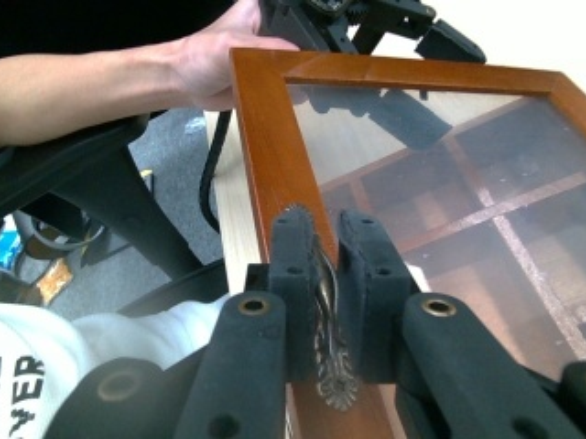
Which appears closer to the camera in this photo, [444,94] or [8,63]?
[444,94]

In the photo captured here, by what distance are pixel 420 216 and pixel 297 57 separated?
0.106 m

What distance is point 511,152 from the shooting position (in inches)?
8.05

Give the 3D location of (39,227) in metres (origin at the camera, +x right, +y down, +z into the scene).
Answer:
(-0.947, 0.031, 1.462)

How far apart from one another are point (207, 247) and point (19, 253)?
1.002 meters

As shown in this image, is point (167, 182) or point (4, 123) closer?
point (4, 123)

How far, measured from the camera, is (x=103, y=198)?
1.456ft

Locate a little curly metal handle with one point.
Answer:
[330,359]

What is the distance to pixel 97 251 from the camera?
1570mm

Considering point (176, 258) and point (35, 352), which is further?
point (176, 258)

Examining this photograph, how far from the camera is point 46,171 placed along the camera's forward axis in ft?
1.254

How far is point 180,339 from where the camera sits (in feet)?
1.327

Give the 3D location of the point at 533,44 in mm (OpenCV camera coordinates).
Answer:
(200, -146, 332)

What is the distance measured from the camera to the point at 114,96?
13.32 inches

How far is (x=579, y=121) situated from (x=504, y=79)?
47mm

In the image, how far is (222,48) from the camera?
0.260 meters

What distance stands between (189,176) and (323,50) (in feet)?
4.637

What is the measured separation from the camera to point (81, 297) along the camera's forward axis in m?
1.486
